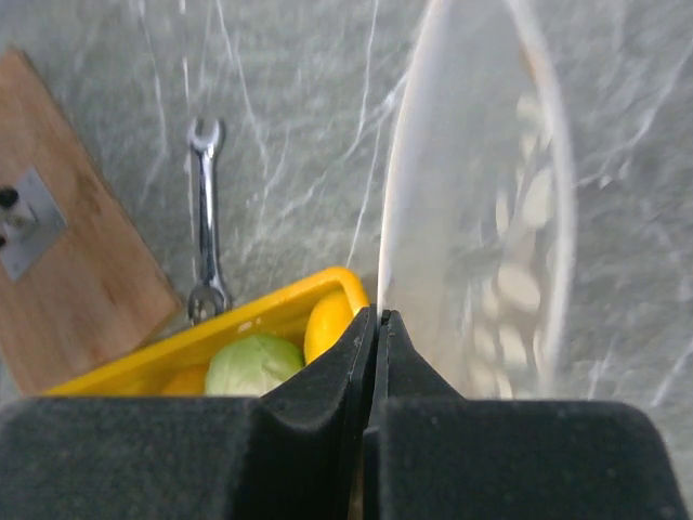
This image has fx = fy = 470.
Q: Out of the point at (415,455) and the point at (596,194), which is closer in?
A: The point at (415,455).
Q: Out of the point at (593,233) and the point at (144,354), which is closer in?
A: The point at (593,233).
Q: Out of the point at (65,109) and the point at (258,486), which is closer in?
A: The point at (258,486).
Q: Compute the depth of the point at (304,405) in camera coordinates.
A: 7.5 cm.
Q: What's the straight distance from the point at (144,354) over to the point at (593,233)?
A: 40.0 cm.
